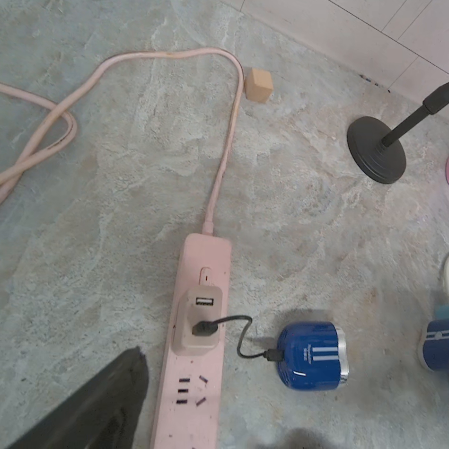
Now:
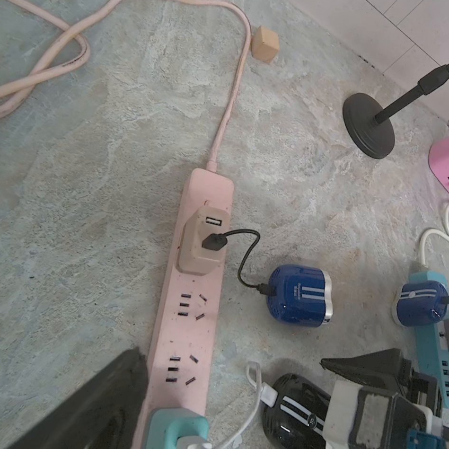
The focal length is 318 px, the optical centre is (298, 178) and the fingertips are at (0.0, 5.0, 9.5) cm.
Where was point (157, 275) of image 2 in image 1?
[156, 355]
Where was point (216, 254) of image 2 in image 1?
[209, 340]
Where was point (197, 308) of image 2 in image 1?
[197, 393]
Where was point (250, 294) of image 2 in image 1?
[257, 360]
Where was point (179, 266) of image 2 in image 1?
[174, 349]
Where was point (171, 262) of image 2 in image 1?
[168, 341]
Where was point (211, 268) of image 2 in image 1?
[206, 351]
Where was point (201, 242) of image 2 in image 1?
[191, 329]
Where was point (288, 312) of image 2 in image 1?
[300, 378]
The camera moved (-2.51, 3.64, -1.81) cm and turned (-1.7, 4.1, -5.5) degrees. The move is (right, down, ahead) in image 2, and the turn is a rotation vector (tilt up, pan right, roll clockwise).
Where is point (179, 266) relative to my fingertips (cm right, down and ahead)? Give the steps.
Match in image 1: (174, 349)
Lens distortion: small, but non-square pixels can throw off triangulation
Estimated depth: about 25.5 cm
Right of the camera: about -9.5 cm
Down from the camera: about 6.6 cm
Offset = (right, down, depth) - fingertips = (-9.5, 6.6, 25.5) - (0.0, 5.0, 9.5) = (-9.5, 1.6, 16.0) cm
If I closed now, would that point be between the fingertips? no
